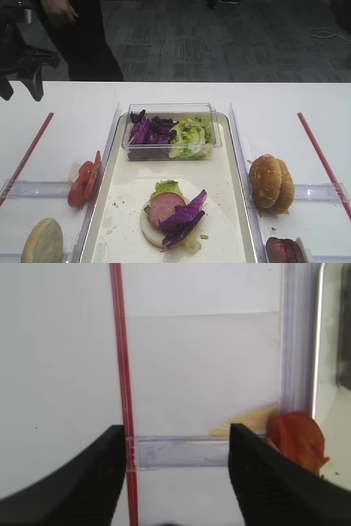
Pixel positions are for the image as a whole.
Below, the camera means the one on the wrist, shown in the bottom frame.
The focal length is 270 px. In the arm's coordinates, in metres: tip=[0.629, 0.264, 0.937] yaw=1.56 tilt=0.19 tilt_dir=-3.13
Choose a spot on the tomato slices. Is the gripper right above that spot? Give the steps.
Tomato slices: at (296, 438)
Spot straight below the gripper: (175, 380)
Error right in the picture ≈ 0.110 m
Error up in the picture ≈ -0.047 m
Picture right, in the arm's axes = (cos(yaw), sin(yaw)) = (cos(1.56), sin(1.56)) = (0.011, 1.000)
Picture up, in the arm's axes = (-sin(yaw), cos(yaw)) = (-1.000, 0.011)
Move = error right · picture right + error up · picture up = 0.110 · (0.011, 1.000) + (-0.047) · (-1.000, 0.011) = (0.048, 0.109) m
Target = tip + move = (0.629, 0.264) + (0.048, 0.109) = (0.677, 0.373) m
Length of the move = √(0.048² + 0.109²) = 0.119 m
Lined up (within 0.02 m)? 0.119 ≥ 0.02, so no
